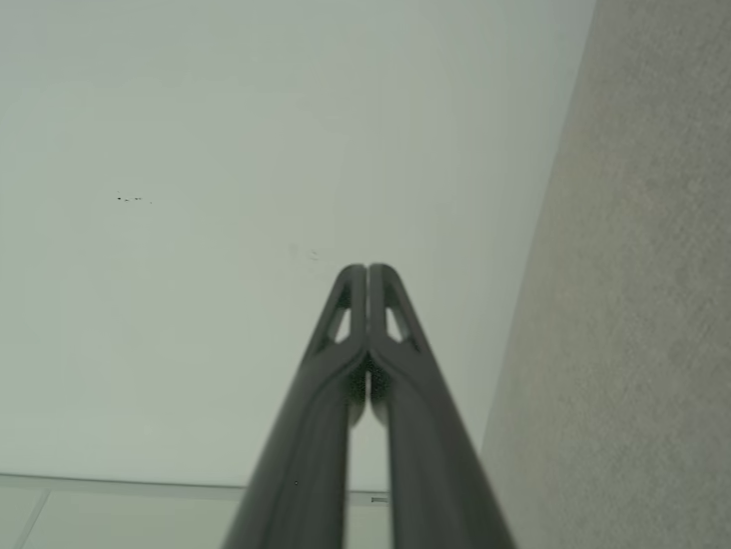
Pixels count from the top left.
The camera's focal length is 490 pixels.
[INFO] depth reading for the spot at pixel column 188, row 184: 64 cm.
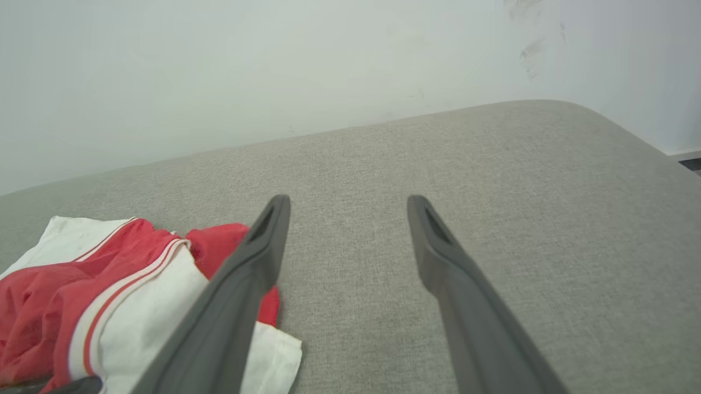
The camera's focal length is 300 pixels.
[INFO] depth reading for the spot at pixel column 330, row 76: 55 cm.
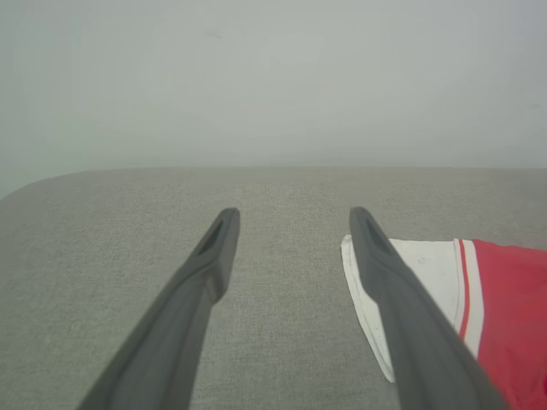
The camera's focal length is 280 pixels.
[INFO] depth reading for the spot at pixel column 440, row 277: 25 cm.
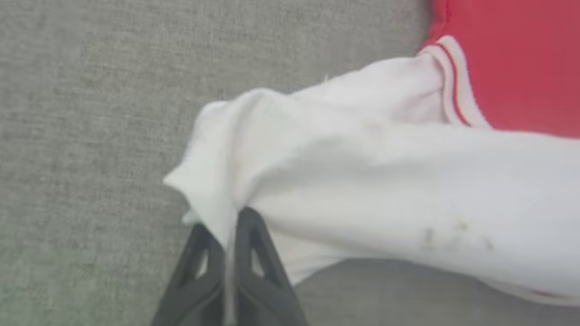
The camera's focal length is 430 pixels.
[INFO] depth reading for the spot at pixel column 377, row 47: 18 cm.
